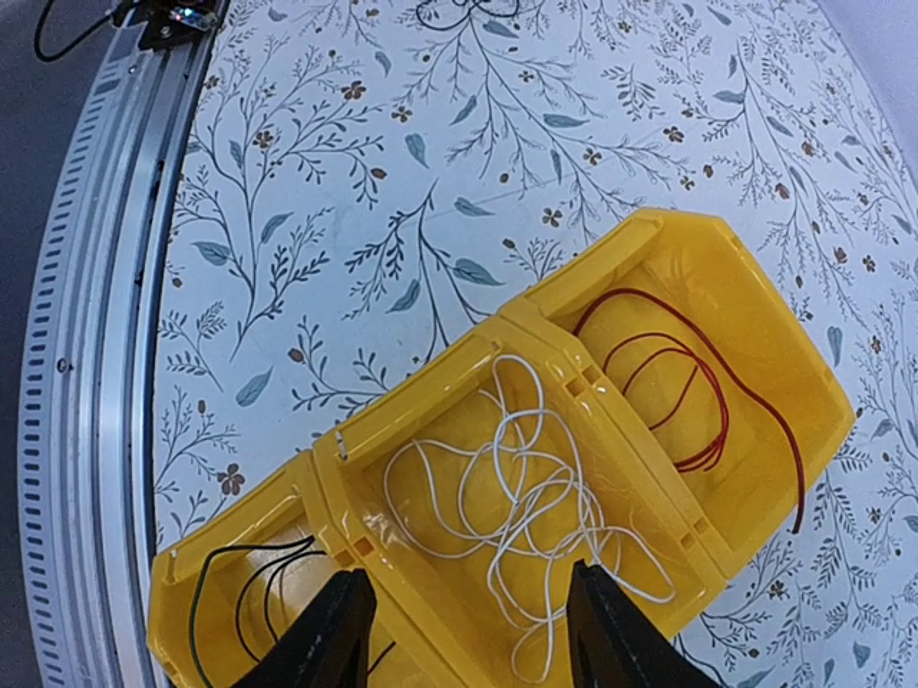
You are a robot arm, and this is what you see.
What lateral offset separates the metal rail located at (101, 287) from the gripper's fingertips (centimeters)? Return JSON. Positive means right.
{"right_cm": -26.0}
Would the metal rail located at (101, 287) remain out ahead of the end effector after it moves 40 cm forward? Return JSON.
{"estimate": false}
